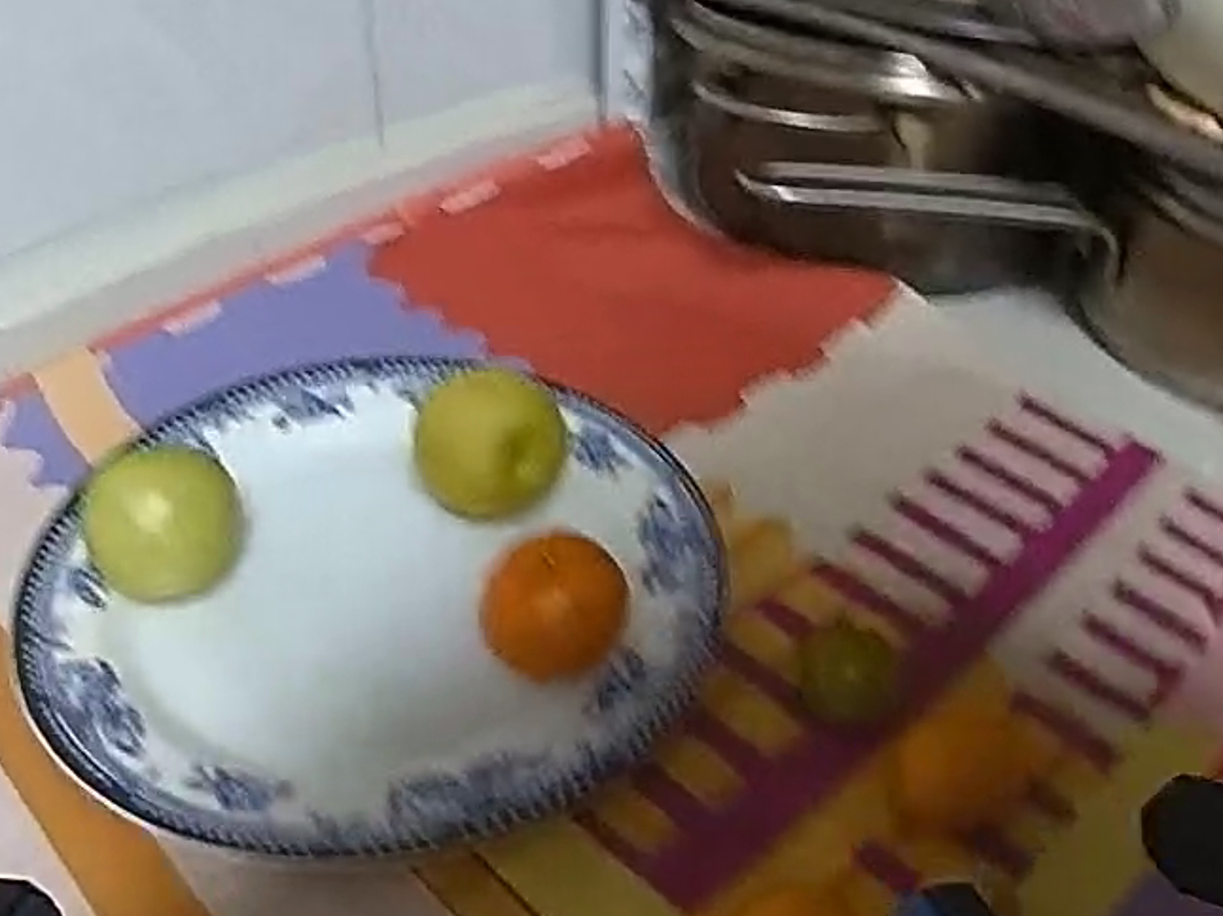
Width-wise, the green apple at (x=485, y=428) comes in at 5 centimeters.
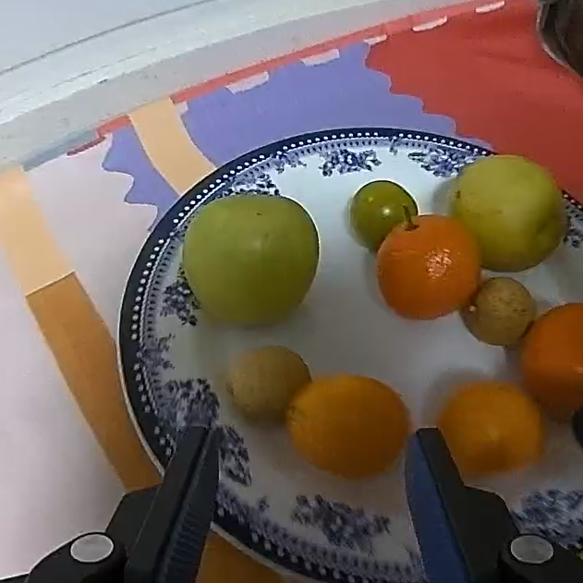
Width-wise, the green fruit at (x=248, y=245) comes in at 5 centimeters.
